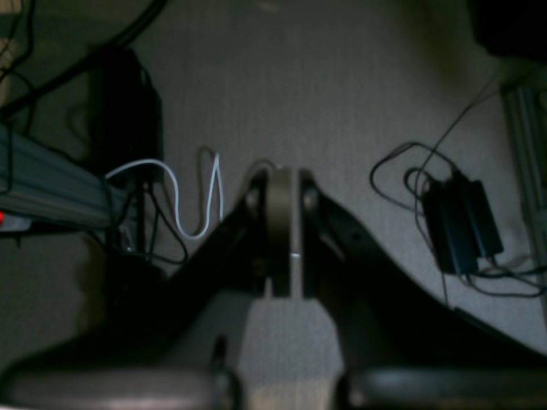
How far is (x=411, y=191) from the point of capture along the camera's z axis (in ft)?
2.506

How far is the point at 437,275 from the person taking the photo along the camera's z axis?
0.753 m

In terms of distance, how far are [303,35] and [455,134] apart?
47.3cm

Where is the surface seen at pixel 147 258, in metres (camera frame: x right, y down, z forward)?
(-0.268, 0.116, 0.687)

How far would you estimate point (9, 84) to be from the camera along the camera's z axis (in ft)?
2.351

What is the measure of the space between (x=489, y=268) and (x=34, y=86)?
45.87 inches

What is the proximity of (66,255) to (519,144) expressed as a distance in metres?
1.165

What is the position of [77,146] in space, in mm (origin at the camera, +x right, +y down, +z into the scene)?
(-438, -132, 725)

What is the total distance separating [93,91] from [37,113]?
127 mm

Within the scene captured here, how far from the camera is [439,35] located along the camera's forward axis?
830mm

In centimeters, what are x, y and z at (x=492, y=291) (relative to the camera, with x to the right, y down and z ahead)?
(56.9, 22.5, 77.5)

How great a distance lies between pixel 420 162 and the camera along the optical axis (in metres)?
0.778

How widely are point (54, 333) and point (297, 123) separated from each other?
70.5 cm

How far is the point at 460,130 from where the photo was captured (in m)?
0.804

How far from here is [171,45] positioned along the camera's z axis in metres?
0.734

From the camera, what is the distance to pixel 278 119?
29.24 inches

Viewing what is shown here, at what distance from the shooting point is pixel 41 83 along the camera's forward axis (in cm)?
70.7

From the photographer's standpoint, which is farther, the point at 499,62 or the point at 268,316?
the point at 499,62

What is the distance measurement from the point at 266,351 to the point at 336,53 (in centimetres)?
73.8

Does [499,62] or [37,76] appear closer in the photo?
[37,76]
